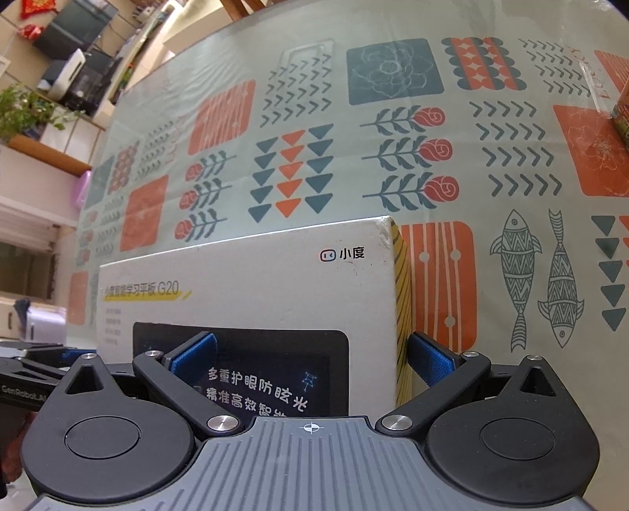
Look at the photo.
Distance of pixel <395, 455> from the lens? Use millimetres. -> approximately 46 mm
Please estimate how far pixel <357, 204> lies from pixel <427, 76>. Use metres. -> approximately 0.166 m
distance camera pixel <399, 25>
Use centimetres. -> approximately 26.5 cm
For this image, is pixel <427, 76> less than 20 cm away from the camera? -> no
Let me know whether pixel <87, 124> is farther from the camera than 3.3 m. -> no
